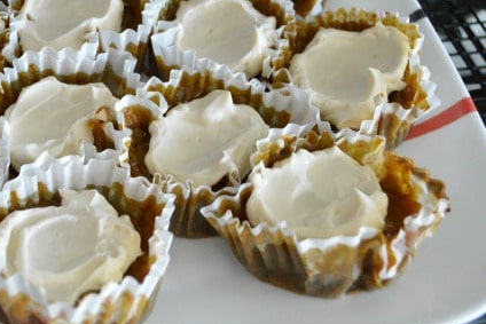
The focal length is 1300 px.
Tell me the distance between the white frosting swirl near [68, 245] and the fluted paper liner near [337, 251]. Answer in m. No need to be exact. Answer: 0.08 m
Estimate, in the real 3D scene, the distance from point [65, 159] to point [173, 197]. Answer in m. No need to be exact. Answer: 0.03 m
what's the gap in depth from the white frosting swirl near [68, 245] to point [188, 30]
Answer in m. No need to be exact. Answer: 0.08 m
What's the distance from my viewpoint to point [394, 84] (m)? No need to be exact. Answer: 0.43 m
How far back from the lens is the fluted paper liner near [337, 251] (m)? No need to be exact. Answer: 0.38 m
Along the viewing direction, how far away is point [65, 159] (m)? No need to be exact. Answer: 0.39 m
